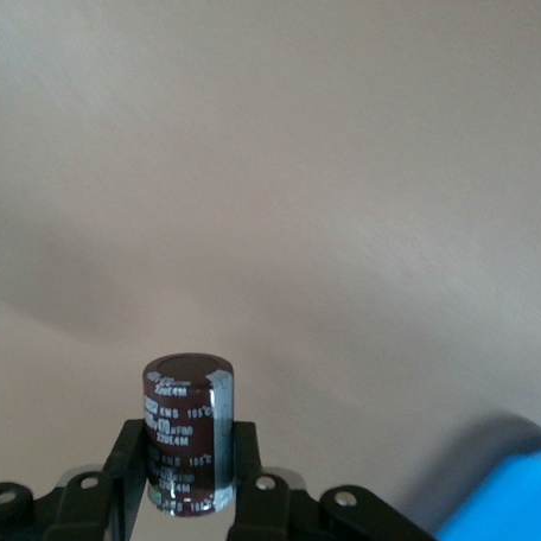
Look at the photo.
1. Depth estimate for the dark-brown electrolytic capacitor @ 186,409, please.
about 14.2 centimeters
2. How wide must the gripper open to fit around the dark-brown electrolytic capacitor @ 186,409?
about 2.7 centimeters
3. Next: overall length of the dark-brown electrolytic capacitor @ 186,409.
about 5.3 centimeters
